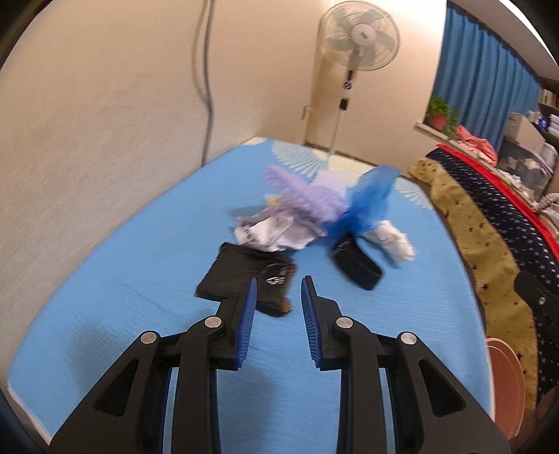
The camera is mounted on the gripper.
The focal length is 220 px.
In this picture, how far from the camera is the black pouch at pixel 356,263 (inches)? approximately 8.3 in
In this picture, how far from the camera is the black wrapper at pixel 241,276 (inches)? approximately 7.7 in
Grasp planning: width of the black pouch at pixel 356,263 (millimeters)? approximately 34 mm
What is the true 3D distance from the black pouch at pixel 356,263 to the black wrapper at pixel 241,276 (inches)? approximately 4.6 in
